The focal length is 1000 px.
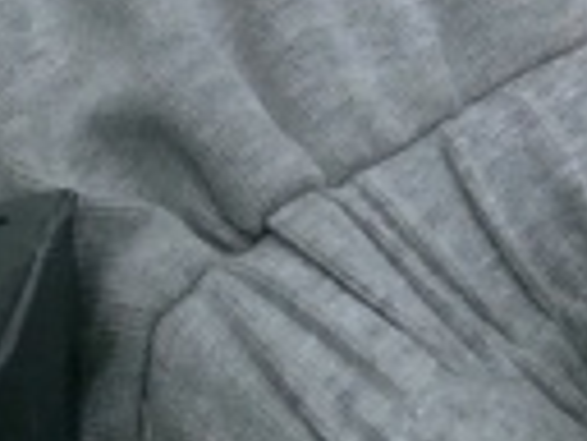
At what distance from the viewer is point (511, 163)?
4.12 inches

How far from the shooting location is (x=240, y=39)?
0.112m

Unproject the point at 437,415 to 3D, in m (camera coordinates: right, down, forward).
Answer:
(0.013, 0.017, 0.088)

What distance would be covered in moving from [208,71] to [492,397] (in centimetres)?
4.6

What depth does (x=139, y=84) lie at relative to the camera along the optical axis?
10.8 cm

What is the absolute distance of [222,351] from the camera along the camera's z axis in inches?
3.60

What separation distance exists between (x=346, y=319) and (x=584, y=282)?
0.98 inches

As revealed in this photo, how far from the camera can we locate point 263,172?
10.1 cm

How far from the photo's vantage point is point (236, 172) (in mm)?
101

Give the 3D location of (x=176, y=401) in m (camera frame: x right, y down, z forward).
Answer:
(-0.011, 0.016, 0.090)

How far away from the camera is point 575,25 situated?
120 mm

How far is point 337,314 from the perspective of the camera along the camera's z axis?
0.093 m

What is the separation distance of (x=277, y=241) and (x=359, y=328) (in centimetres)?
1.3

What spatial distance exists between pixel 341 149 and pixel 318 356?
0.023 meters

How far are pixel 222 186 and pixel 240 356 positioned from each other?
1.9 cm

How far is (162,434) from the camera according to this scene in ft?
0.294

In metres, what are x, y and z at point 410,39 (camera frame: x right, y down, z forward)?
(0.014, -0.021, 0.116)
